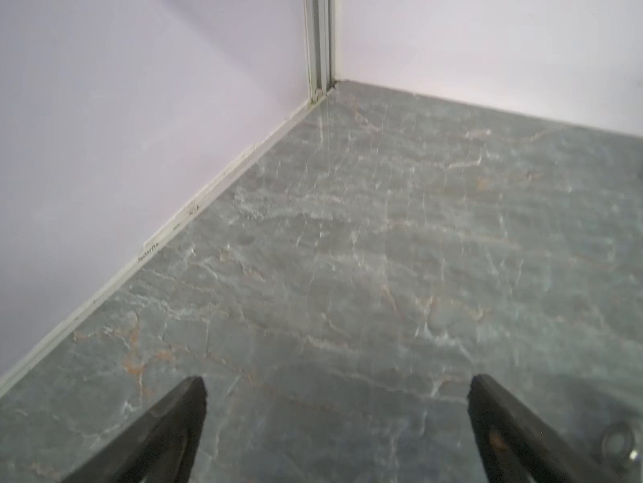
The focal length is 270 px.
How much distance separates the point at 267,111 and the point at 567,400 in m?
0.402

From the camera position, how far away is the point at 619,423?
0.432 feet

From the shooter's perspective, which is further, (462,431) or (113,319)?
(113,319)

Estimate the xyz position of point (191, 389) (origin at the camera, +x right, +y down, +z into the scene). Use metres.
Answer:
(-0.043, 0.046, 0.092)

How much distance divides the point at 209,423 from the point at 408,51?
1.534 feet

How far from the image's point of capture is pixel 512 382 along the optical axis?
14.9 centimetres

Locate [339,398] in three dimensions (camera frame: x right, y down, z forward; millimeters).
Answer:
(11, 82, 152)

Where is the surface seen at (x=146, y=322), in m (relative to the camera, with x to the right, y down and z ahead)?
(-0.118, 0.051, 0.188)

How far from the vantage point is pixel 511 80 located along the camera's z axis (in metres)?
0.351

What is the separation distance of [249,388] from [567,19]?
1.547 ft

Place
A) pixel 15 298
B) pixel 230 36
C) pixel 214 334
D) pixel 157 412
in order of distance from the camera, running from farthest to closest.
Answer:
pixel 230 36
pixel 15 298
pixel 214 334
pixel 157 412

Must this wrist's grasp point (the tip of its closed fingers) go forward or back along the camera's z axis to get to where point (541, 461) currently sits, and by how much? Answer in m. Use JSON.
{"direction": "back", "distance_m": 0.041}

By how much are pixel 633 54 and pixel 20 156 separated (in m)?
0.580

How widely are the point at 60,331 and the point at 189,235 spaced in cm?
9.9

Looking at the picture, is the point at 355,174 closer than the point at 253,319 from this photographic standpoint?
No

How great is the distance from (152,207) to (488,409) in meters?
0.300

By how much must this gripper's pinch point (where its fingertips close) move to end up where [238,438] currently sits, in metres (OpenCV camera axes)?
(-0.047, 0.047, 0.048)

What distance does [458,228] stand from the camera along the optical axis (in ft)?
0.732

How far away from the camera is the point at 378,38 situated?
1.314 ft

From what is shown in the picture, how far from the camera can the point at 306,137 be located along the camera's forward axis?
322 mm

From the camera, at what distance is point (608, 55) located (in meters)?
0.295

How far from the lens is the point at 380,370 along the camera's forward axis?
16.0 centimetres

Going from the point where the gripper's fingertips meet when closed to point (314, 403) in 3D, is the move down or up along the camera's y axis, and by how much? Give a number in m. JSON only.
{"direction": "down", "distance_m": 0.035}

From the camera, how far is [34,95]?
19.2cm

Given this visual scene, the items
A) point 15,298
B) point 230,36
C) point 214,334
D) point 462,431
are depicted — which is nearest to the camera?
point 462,431

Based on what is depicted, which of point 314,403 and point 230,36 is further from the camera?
point 230,36

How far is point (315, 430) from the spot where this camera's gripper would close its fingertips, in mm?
65
